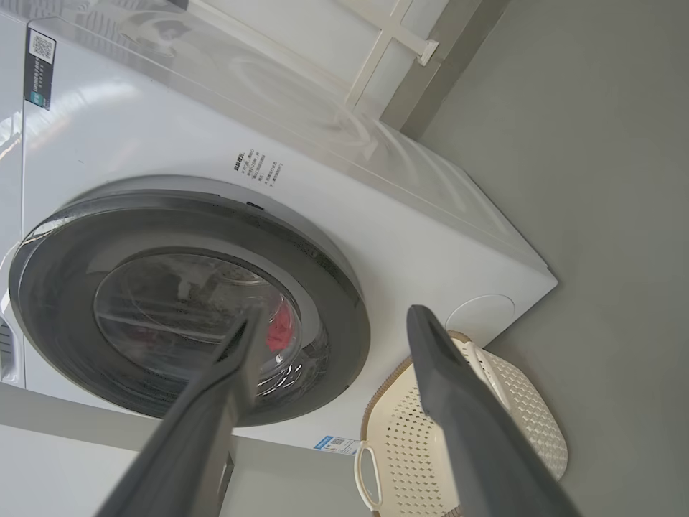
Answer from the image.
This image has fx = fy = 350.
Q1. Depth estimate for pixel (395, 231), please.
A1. Roughly 46.0 cm

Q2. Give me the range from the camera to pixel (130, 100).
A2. Roughly 34.4 cm

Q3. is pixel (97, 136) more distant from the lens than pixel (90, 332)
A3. No

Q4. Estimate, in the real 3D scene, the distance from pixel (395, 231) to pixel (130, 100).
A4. Roughly 32.4 cm

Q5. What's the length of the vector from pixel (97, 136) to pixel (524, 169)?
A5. Roughly 73.2 cm

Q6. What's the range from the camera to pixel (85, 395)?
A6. Roughly 58.7 cm

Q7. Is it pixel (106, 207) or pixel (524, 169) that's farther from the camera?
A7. Pixel (524, 169)

